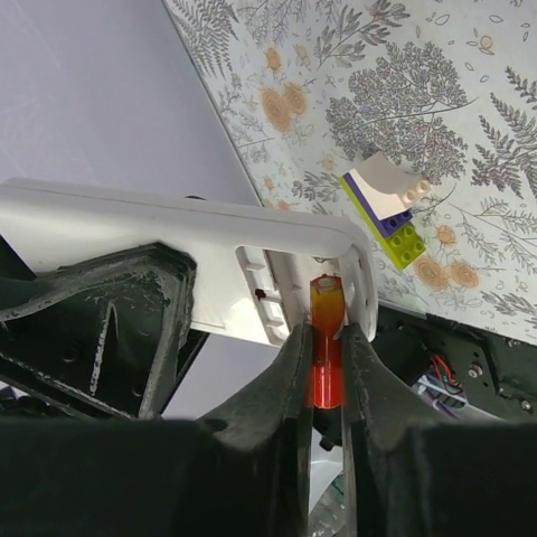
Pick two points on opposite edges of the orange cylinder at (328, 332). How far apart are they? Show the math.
True span ≈ 4.2 cm
Opposite edges: (328, 275), (328, 411)
Span in pixels = 411 − 275 = 136 px
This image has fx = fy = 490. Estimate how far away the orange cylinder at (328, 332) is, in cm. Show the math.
Depth = focal length × true span ÷ span in pixels = 490 × 4.2 ÷ 136 = 15.1 cm
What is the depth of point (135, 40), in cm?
59.5
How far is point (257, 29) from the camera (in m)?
0.426
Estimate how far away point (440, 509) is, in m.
0.033
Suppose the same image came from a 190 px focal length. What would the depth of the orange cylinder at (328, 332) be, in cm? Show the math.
Depth = focal length × true span ÷ span in pixels = 190 × 4.2 ÷ 136 = 5.9 cm
